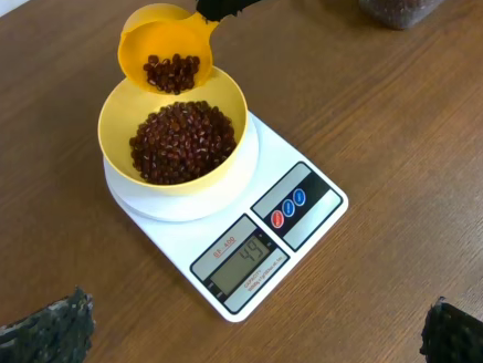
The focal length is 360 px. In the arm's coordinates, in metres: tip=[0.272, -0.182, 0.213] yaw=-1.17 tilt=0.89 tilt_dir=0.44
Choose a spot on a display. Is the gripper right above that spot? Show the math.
Display: pixel (244, 259)
Spot straight below the gripper: (274, 345)
Offset right in the image ≈ -0.024 m
Offset up in the image ≈ 0.067 m
Image right, in the arm's axes = (cos(yaw), sin(yaw)) = (cos(-1.17), sin(-1.17)) = (0.390, -0.921)
Image up, in the arm's axes = (-sin(yaw), cos(yaw)) = (0.921, 0.390)
Move = offset right × image right + offset up × image up = -0.024 × (0.390, -0.921) + 0.067 × (0.921, 0.390) = (0.052, 0.048) m
Target = tip + move = (0.272, -0.182) + (0.052, 0.048) = (0.324, -0.134) m
Length of the move = √(0.052² + 0.048²) = 0.071 m
Lined up (within 0.02 m)? 0.071 ≥ 0.02, so no
